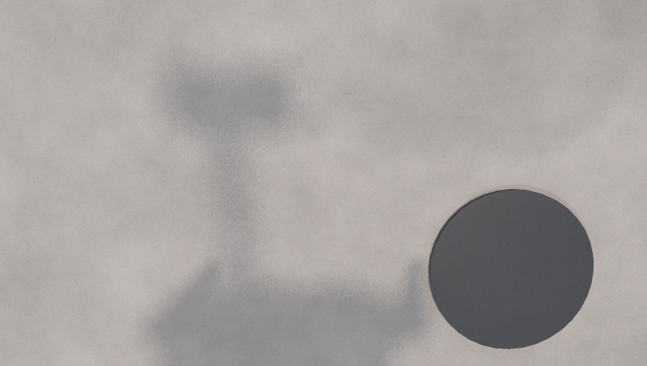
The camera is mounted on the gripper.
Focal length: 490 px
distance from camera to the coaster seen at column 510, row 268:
26 cm.
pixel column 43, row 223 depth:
26 cm.
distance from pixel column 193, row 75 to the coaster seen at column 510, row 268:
20 cm.
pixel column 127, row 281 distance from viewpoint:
27 cm.
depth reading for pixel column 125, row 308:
27 cm.
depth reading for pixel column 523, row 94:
26 cm.
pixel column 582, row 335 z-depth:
28 cm.
